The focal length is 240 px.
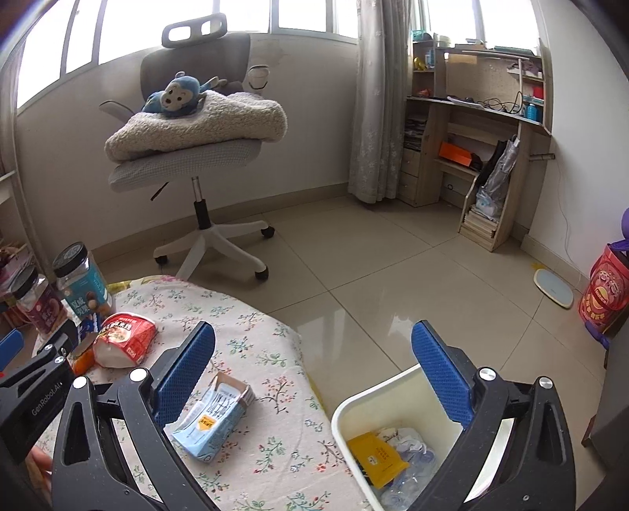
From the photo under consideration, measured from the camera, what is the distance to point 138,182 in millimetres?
499

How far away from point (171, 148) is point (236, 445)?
0.662 metres

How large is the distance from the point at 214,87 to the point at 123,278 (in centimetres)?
92.8

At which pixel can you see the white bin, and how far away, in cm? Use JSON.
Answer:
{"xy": [354, 405], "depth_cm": 26.9}

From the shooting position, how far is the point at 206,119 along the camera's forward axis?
1.628 feet

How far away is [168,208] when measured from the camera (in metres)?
1.119

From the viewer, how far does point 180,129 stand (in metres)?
0.485

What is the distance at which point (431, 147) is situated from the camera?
128.3cm

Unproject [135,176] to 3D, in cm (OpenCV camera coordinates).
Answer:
(-47.3, -21.3, 48.3)

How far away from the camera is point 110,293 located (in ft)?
1.362

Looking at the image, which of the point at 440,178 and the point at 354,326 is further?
the point at 440,178

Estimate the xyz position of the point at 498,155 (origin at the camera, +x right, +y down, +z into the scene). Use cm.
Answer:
(86.8, -48.1, 82.3)

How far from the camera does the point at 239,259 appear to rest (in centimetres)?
85.7

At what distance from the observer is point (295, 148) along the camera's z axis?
1304 millimetres

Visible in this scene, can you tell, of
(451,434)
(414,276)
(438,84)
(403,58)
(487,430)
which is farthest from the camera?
(438,84)

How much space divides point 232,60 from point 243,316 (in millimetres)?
1008

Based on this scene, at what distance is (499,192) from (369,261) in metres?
0.741

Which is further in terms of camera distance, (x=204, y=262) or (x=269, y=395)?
(x=204, y=262)

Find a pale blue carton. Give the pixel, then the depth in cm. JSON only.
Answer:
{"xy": [212, 425], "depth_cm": 20.9}
